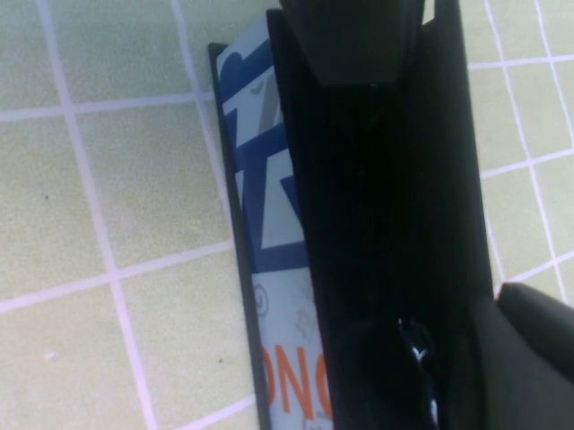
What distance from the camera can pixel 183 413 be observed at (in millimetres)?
156

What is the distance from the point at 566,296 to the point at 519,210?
0.152 ft

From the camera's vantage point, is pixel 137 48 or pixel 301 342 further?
pixel 137 48

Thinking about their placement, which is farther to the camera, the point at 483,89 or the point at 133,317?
the point at 483,89

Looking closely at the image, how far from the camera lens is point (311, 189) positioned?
0.437ft

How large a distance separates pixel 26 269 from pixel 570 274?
22.9 centimetres

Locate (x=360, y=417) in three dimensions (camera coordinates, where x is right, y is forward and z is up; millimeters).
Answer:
(18, 131, -46)

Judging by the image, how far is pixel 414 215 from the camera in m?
0.138

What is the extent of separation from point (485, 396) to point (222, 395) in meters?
0.102

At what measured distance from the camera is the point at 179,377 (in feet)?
0.516

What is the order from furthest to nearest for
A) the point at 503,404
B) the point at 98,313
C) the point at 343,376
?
the point at 98,313, the point at 343,376, the point at 503,404

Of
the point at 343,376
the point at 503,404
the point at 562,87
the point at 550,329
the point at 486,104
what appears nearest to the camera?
the point at 503,404

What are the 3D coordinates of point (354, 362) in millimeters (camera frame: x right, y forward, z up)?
(16, 129, -32)

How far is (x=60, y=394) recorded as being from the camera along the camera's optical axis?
14.1 cm

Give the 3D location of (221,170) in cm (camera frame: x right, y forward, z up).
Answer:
(-2.0, 17.3, 1.8)

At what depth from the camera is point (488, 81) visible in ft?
0.804

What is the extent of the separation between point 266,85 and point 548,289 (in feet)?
0.560

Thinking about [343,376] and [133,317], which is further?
[133,317]

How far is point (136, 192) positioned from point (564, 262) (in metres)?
0.198

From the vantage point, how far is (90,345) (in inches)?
5.77

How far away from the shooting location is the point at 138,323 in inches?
6.04

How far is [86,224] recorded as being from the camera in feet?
0.493

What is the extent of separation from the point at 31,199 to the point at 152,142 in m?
0.037
